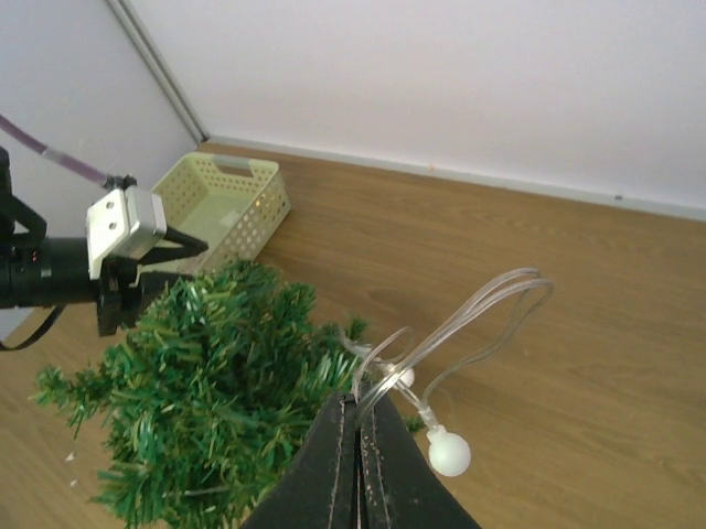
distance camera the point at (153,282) Looks like 35.7 cm.
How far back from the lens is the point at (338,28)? The depth is 58.4 cm.
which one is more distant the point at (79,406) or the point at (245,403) That would be the point at (245,403).
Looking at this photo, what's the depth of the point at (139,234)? Maybe 31.3 cm.
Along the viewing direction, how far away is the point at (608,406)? 40.6 cm from the camera.
